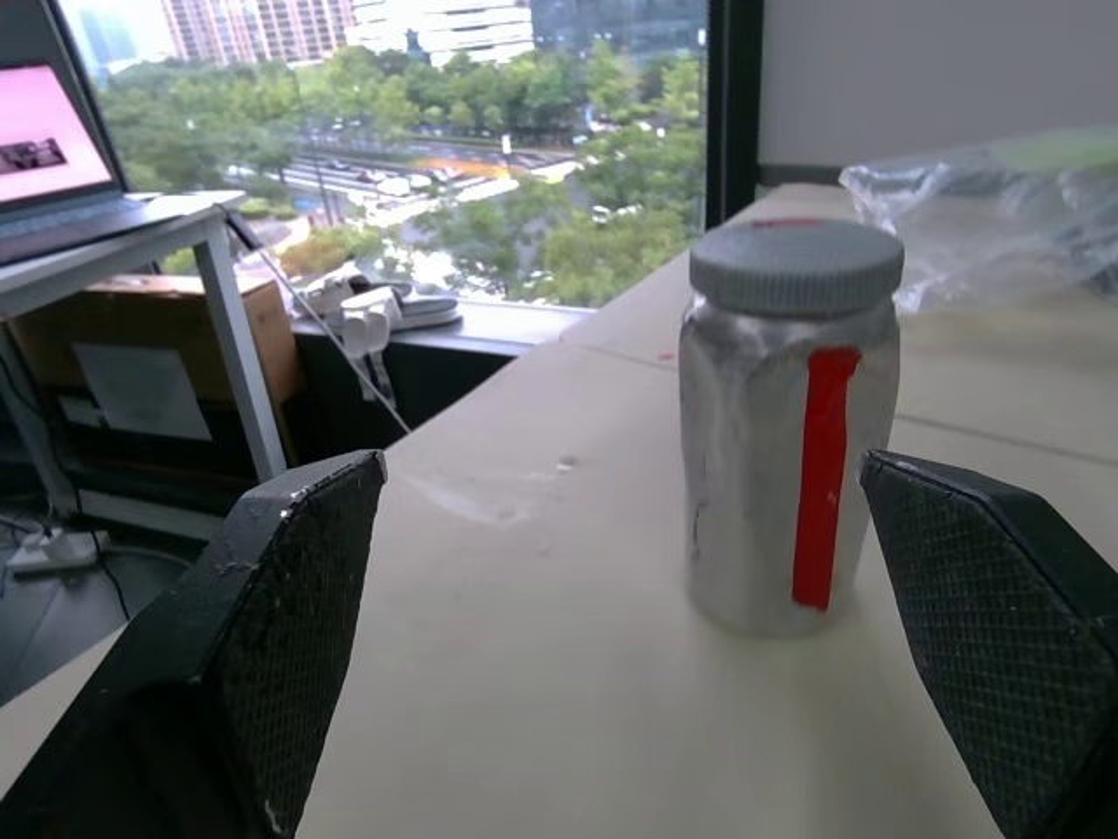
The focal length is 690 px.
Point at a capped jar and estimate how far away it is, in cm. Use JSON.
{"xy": [790, 427], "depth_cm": 15.5}
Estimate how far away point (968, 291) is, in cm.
33.5
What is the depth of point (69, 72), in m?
0.944
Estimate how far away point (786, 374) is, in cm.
14.9
